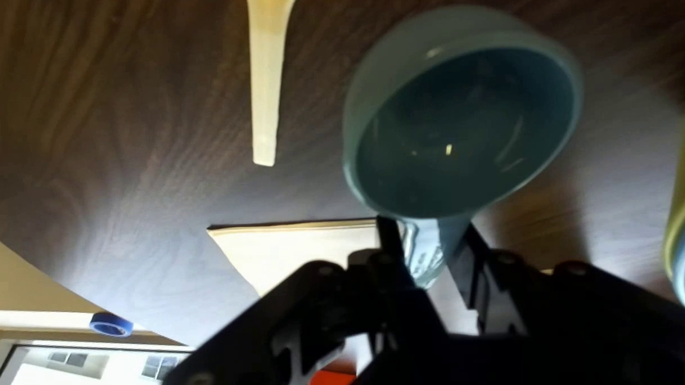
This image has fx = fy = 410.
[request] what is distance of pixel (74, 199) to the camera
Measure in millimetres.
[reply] Close to 259 mm.
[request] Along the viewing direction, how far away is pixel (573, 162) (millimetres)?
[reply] Looks like 197 mm.
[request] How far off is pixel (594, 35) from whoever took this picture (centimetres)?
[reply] Close to 14.6 cm.
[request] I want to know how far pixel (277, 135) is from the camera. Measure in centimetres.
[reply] Roughly 19.9 cm from the viewpoint.
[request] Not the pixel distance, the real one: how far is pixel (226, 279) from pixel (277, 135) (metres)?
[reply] roughly 0.180 m
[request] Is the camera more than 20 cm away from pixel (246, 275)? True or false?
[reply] true
